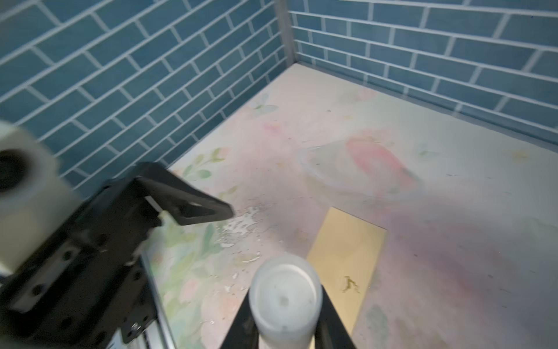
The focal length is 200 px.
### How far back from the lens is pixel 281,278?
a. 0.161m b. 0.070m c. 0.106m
b

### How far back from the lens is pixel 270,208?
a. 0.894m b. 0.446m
b

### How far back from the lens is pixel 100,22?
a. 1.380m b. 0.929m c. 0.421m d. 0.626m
c

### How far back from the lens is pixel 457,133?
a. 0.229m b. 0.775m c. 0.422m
c

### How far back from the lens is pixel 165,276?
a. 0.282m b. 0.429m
b

